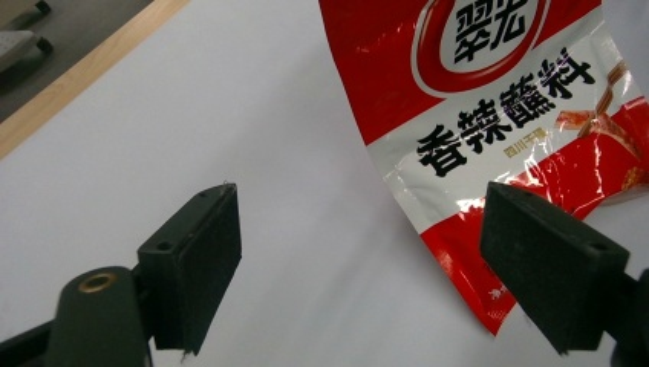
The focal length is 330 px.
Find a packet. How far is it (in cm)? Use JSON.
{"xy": [495, 95], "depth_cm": 18.4}
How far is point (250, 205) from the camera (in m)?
0.242
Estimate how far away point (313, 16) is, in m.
0.335
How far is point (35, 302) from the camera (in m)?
0.234
